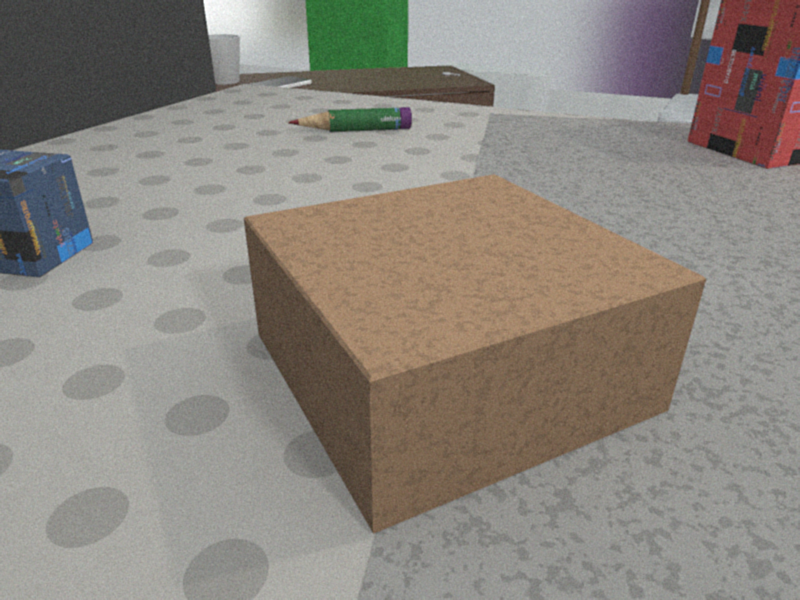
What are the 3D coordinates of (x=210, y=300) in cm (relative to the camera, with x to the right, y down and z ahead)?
(-7.9, 0.0, 25.3)

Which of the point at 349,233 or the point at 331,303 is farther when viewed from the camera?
the point at 349,233

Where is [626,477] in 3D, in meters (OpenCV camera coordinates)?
(0.063, 0.049, 0.168)

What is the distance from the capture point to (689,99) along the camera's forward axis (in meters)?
2.04

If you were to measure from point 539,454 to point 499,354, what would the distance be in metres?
0.04

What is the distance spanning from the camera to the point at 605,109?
3.98 meters

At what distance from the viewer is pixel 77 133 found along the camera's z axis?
19.05 inches

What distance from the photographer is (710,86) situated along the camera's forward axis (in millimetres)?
441

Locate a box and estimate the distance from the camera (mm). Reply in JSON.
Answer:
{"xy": [462, 334], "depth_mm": 142}

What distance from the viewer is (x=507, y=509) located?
0.16 m

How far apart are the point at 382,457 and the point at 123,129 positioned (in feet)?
1.49

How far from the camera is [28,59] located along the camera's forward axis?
1.608 feet

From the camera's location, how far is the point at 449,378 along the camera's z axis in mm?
138

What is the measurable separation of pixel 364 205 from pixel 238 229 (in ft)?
0.42

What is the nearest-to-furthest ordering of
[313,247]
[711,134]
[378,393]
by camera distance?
[378,393] → [313,247] → [711,134]

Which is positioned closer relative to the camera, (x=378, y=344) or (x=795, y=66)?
(x=378, y=344)

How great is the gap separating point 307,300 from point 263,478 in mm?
52

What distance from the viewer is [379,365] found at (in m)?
0.13
